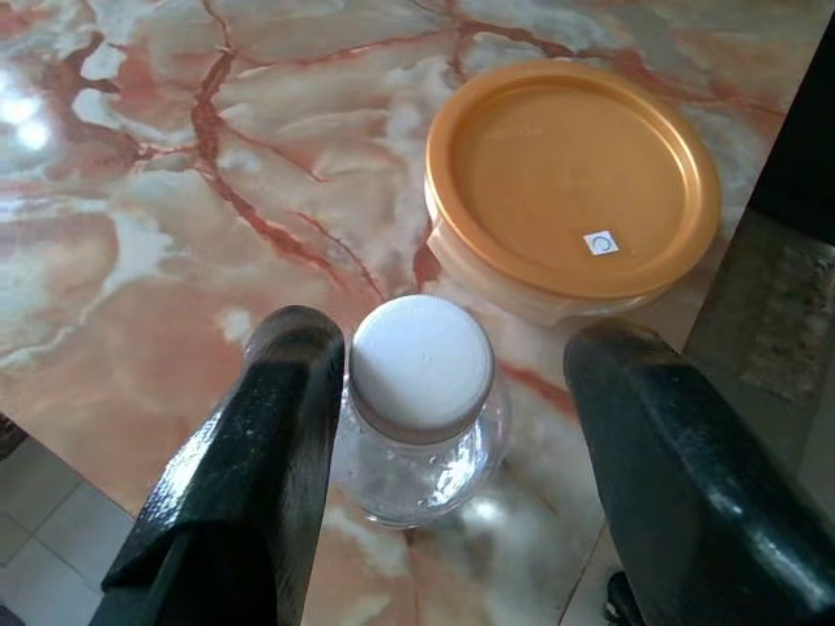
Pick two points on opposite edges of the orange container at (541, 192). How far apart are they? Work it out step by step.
Real size ≈ 13.0 cm
Edge pixels: (426, 202), (718, 179)
Size in the image = √((718 − 426)² + (202 − 179)²) = 293 px
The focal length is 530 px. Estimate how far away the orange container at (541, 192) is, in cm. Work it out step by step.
Distance = focal length × real size / size in the image = 530 × 13.0 / 293 = 23.5 cm
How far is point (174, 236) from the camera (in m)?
0.26
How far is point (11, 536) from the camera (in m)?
0.85
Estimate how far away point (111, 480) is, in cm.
21.0
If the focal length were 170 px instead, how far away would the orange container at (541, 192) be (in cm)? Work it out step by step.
Distance = focal length × real size / size in the image = 170 × 13.0 / 293 = 7.5 cm
